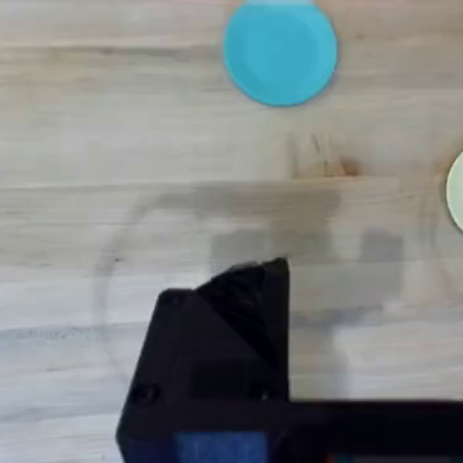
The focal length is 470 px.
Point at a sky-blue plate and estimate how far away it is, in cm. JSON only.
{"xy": [281, 36], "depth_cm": 47.6}
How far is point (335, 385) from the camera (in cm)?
49.0
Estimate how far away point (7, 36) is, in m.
0.455
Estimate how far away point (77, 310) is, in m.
0.462
